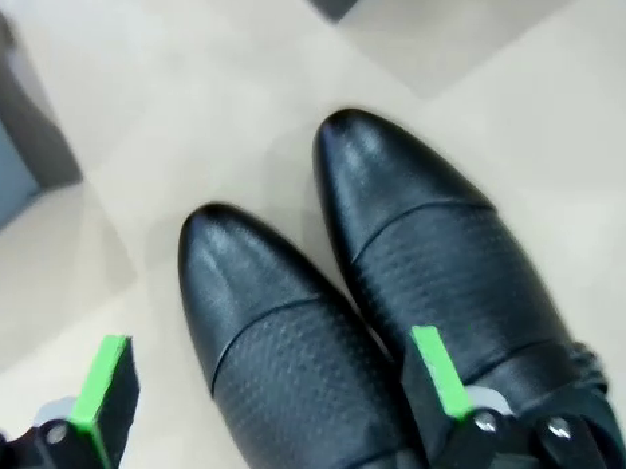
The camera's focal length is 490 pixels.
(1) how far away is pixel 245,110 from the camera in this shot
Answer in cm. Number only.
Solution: 26.4
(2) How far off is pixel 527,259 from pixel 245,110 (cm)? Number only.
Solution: 16.8
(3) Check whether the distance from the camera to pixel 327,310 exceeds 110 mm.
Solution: Yes
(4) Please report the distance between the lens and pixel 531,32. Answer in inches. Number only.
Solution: 10.4
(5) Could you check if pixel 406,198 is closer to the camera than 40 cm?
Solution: Yes
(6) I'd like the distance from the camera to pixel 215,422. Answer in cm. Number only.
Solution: 25.2
